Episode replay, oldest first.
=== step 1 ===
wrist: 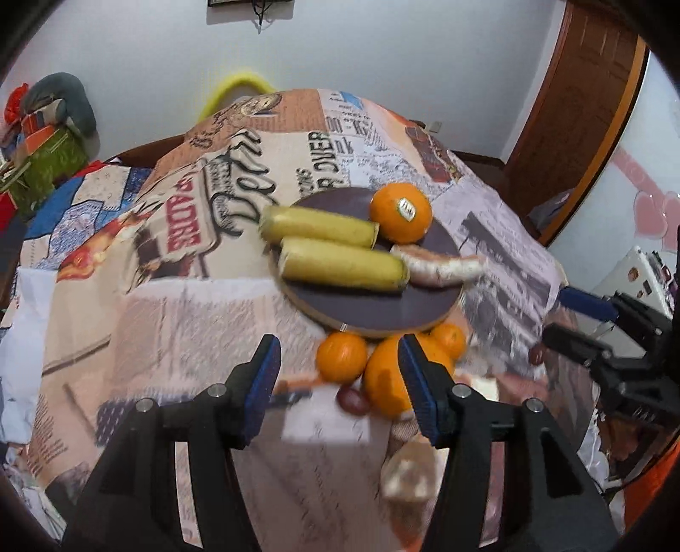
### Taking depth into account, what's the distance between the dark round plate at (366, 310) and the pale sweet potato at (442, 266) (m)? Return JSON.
{"value_m": 0.080}

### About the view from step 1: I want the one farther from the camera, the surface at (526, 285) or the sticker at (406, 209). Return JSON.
{"value": "surface at (526, 285)"}

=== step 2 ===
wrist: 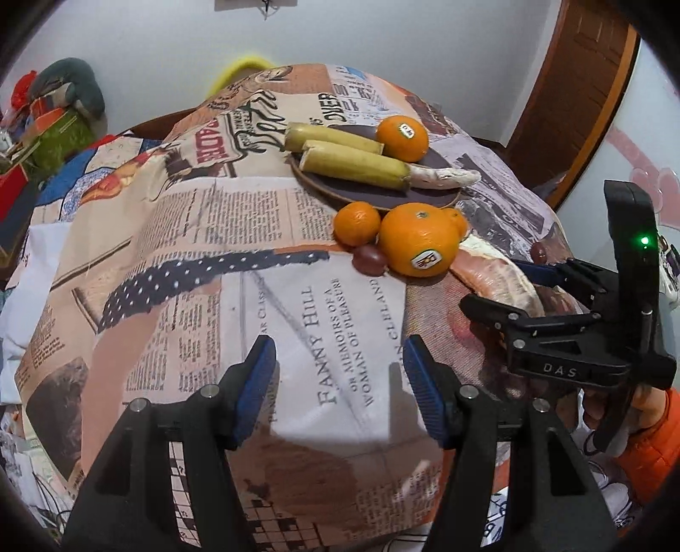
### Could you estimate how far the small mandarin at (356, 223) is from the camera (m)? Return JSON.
{"value_m": 0.193}

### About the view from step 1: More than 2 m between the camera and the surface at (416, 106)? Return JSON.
{"value": false}

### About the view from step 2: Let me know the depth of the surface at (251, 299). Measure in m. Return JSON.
{"value_m": 0.160}

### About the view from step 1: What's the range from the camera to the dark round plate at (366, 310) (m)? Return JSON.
{"value_m": 0.219}

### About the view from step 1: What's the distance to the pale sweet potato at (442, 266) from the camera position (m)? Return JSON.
{"value_m": 0.223}

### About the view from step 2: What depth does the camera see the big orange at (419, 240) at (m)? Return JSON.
{"value_m": 0.169}

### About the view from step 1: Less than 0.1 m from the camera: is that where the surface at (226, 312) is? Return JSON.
{"value": false}

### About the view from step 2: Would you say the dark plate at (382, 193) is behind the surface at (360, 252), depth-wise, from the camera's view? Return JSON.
{"value": true}

